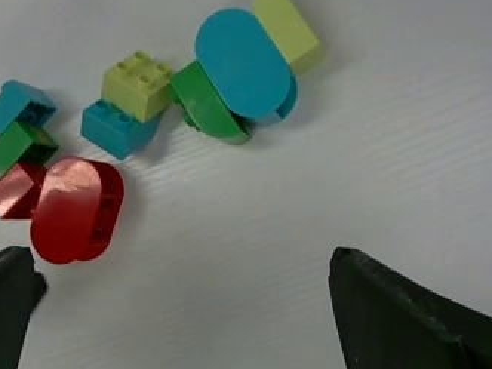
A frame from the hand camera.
<question>Listing the light blue brick at pixel (110, 128) and the green brick at pixel (24, 143) by position from left to right, someone accidentally reversed the order. Which ended up first, the light blue brick at pixel (110, 128) or the green brick at pixel (24, 143)?</question>
<answer>the light blue brick</answer>
<question>Swiping the green brick at pixel (24, 143) toward the gripper: right or left, from the camera's view?</question>
<answer>right</answer>
